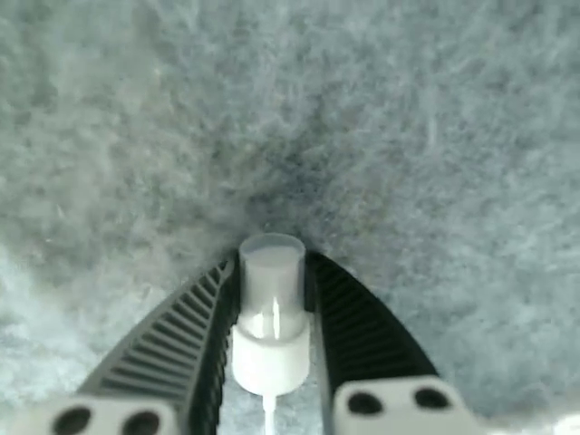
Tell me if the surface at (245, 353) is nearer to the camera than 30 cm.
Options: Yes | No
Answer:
Yes
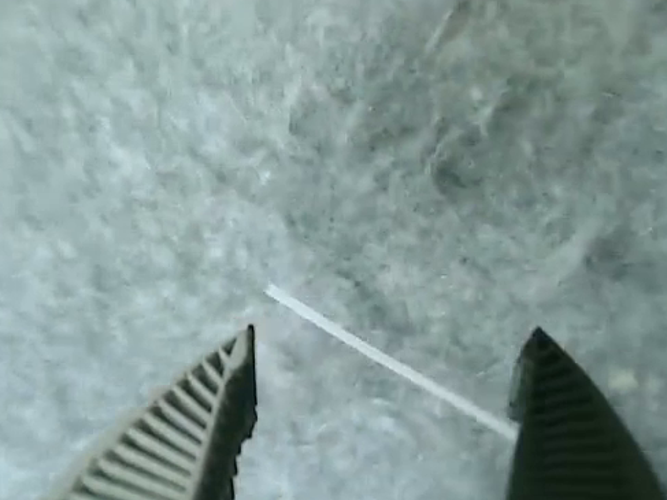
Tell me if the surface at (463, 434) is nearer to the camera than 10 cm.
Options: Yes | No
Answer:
No
